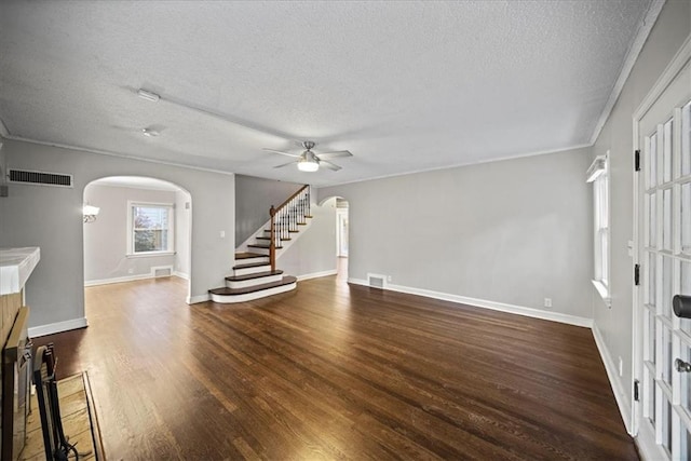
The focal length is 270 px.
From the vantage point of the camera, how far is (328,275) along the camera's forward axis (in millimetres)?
8070

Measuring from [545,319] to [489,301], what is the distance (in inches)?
31.8

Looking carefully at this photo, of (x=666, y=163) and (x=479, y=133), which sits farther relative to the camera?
(x=479, y=133)

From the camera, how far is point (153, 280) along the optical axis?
7.38m

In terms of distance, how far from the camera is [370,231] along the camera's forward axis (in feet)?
21.3

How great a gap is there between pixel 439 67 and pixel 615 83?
4.93 ft

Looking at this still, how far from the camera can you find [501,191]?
15.0 ft

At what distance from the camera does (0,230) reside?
132 inches

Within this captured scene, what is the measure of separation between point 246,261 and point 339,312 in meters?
2.93

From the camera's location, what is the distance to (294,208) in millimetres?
7578

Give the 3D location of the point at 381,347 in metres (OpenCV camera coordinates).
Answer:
(0.44, 1.40, 3.26)

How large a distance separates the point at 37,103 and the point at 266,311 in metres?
3.67

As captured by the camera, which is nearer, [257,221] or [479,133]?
[479,133]

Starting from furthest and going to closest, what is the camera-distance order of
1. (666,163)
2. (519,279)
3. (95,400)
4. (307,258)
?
(307,258), (519,279), (95,400), (666,163)

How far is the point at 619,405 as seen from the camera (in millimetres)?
2131

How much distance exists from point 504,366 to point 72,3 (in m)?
4.23

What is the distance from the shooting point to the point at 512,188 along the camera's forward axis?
176 inches

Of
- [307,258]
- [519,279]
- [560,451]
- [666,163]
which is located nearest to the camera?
[666,163]

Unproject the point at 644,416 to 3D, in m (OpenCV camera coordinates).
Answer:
(1.83, 1.14, 1.66)

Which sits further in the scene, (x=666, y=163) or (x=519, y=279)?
(x=519, y=279)

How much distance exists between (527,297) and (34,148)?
7420 millimetres

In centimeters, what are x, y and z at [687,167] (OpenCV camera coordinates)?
(153, -28, 121)

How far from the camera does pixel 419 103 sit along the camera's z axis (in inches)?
100
